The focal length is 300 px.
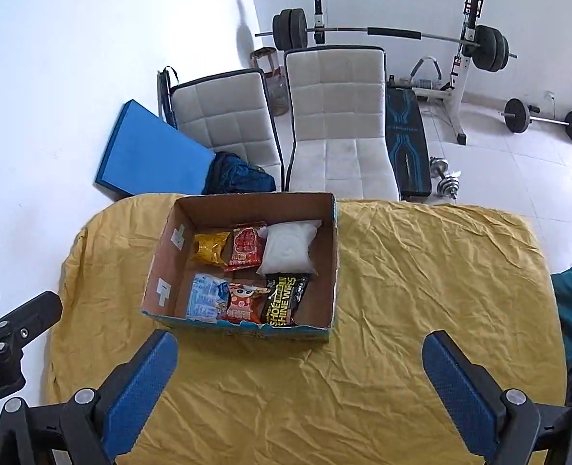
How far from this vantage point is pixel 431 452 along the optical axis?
349mm

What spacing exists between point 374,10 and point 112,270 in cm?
204.6

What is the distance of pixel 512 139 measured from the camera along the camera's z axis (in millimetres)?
1703

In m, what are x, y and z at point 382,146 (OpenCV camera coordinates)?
(0.403, -0.368, 1.168)

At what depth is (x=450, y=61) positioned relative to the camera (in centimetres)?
164.8

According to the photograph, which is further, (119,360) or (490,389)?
(119,360)

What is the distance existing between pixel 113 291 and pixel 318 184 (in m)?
0.791

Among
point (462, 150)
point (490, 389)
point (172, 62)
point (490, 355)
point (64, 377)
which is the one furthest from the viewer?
point (462, 150)

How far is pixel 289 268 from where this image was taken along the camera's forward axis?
0.532 m

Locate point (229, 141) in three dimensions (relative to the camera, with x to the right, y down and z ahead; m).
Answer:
(-0.225, -0.359, 1.125)

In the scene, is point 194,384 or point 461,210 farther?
point 461,210

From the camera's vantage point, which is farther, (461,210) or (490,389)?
(461,210)

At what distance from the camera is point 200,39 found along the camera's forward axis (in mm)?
1138

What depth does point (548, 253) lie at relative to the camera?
1.187 metres

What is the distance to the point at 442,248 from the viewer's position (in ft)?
1.810

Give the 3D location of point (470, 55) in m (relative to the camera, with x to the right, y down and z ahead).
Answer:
(1.171, -1.174, 1.387)

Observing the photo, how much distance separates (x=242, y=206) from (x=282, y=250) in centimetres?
12.8

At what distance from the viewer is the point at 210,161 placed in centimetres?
108.6

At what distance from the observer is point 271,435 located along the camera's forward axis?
41.4 cm

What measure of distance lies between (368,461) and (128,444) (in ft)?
1.527

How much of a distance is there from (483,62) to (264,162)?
1.548 meters

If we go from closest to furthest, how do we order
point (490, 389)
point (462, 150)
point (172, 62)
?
1. point (490, 389)
2. point (172, 62)
3. point (462, 150)

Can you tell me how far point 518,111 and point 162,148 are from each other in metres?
2.361
